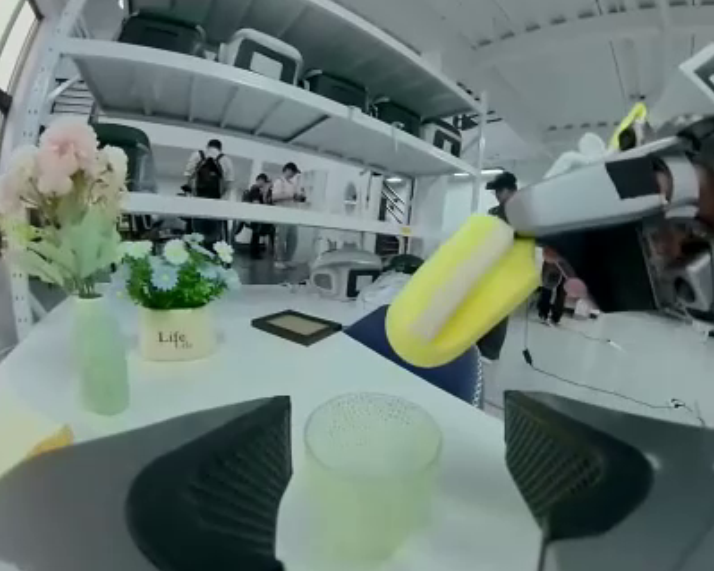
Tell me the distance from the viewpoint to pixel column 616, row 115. 204.0 cm
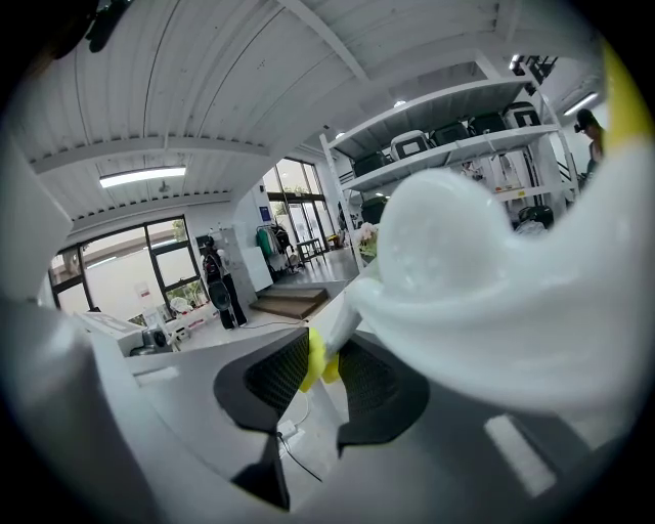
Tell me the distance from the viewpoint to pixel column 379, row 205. 134.0 cm
